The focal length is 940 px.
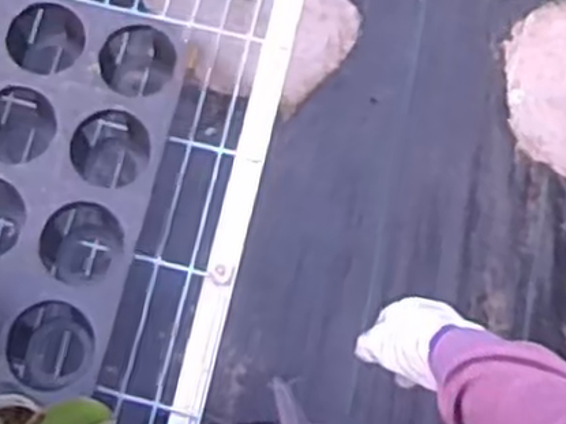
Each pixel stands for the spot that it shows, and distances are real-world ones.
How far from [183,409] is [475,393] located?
379 millimetres

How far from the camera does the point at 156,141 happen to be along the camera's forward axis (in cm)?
89.0

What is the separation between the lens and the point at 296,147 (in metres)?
1.540

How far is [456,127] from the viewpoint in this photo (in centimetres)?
158.2

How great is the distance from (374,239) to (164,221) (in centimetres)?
64.9

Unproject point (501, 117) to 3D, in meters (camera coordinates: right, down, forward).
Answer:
(0.362, -0.161, 1.608)

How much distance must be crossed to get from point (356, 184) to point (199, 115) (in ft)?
1.975

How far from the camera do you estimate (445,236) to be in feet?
5.053

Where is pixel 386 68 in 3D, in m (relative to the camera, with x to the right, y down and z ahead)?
(0.173, -0.244, 1.597)

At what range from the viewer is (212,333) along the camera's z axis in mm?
916

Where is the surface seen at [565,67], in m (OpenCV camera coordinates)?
(0.477, -0.250, 1.638)

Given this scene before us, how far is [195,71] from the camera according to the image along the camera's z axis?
0.990m

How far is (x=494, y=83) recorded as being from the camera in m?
1.607

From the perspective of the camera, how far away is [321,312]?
1.500 metres

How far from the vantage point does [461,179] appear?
156.8 cm

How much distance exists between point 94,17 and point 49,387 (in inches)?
14.33
